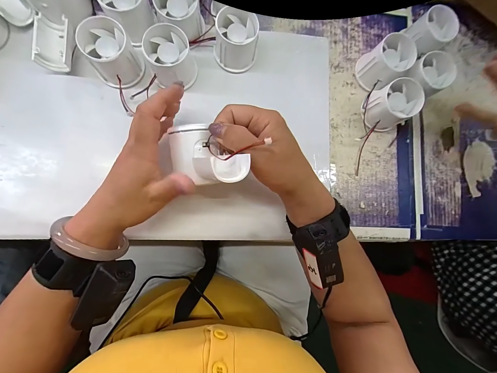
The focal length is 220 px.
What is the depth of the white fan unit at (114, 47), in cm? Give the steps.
Edge pixels: (86, 18), (135, 85)
Physical size ≈ 9.8 cm
Apparent size = √((135 - 86)² + (85 - 18)²) = 83 px
Distance = focal length · physical size / apparent size = 220 · 9.8 / 83 = 26.0 cm
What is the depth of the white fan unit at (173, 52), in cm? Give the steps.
Edge pixels: (164, 23), (186, 89)
Physical size ≈ 8.5 cm
Apparent size = √((186 - 164)² + (89 - 23)²) = 70 px
Distance = focal length · physical size / apparent size = 220 · 8.5 / 70 = 26.7 cm
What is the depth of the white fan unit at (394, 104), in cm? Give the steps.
Edge pixels: (364, 123), (423, 89)
Physical size ≈ 9.1 cm
Apparent size = √((423 - 364)² + (123 - 89)²) = 68 px
Distance = focal length · physical size / apparent size = 220 · 9.1 / 68 = 29.4 cm
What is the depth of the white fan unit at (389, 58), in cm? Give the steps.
Edge pixels: (359, 85), (413, 41)
Physical size ≈ 9.6 cm
Apparent size = √((413 - 359)² + (85 - 41)²) = 70 px
Distance = focal length · physical size / apparent size = 220 · 9.6 / 70 = 30.2 cm
